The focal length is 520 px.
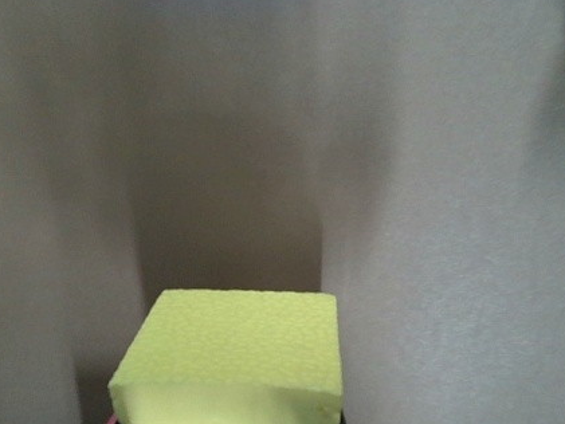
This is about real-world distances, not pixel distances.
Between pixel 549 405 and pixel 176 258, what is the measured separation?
15.5 centimetres

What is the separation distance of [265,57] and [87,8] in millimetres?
64

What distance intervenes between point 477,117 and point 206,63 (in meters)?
0.093

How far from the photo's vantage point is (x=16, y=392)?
227 millimetres

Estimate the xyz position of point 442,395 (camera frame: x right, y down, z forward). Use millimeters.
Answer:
(63, 72, 201)

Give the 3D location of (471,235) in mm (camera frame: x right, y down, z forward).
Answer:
(67, 8, 185)

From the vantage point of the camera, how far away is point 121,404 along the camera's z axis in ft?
0.413

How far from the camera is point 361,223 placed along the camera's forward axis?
0.189 meters

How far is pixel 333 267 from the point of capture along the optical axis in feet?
0.637

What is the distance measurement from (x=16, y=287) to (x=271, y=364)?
13.7 cm

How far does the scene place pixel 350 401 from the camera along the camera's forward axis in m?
0.207

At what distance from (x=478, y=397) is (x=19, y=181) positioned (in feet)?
0.651

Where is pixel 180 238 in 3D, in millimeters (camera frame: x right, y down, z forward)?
(-39, 10, 199)

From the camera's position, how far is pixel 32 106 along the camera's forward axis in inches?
7.63

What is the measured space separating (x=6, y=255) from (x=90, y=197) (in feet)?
0.157

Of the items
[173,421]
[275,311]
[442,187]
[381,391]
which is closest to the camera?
[173,421]

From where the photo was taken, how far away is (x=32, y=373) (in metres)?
0.223

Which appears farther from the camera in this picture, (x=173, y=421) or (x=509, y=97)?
(x=509, y=97)

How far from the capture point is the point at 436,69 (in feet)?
0.570

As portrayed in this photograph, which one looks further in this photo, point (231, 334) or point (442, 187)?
point (442, 187)

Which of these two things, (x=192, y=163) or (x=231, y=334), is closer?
(x=231, y=334)

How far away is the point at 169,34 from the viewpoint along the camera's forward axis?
0.181 m

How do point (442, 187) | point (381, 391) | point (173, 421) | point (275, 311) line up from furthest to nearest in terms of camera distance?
1. point (381, 391)
2. point (442, 187)
3. point (275, 311)
4. point (173, 421)
